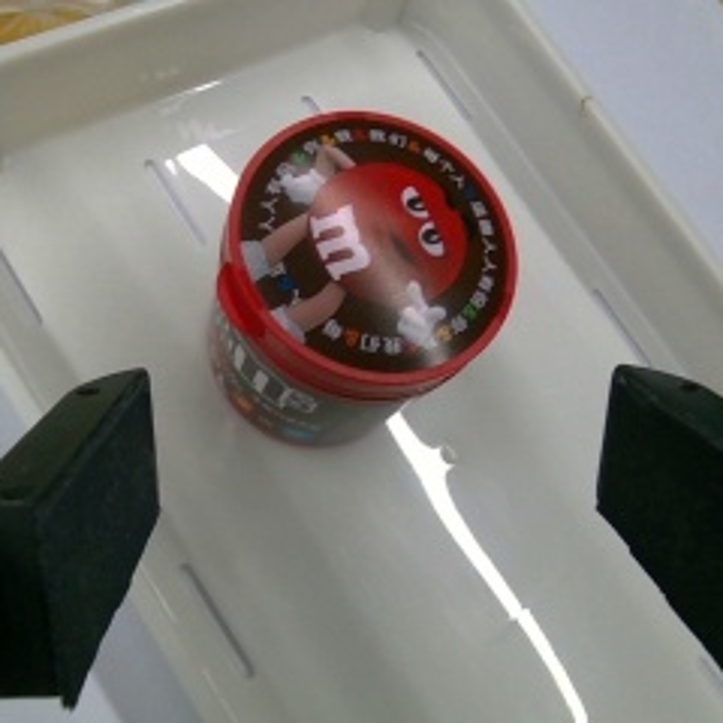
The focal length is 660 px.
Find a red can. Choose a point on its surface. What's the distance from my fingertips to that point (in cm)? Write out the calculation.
Where the fingertips would meet: at (376, 399), depth ≈ 11.2 cm
Red can: at (366, 269), depth ≈ 13.4 cm
Ahead = object depth - fingertip depth = 13.4 - 11.2 = 2.2 cm
Right of the fingertips ≈ 0.0 cm
Down from the fingertips ≈ -2.5 cm
Total distance = √(ahead² + right² + down²) = √(2.2² + 0.0² + (-2.5)²) = 3.3 cm
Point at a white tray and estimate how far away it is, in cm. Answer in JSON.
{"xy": [366, 588], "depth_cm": 19.4}
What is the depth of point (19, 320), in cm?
19.1
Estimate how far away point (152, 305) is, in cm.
20.3
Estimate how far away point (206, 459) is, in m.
0.194
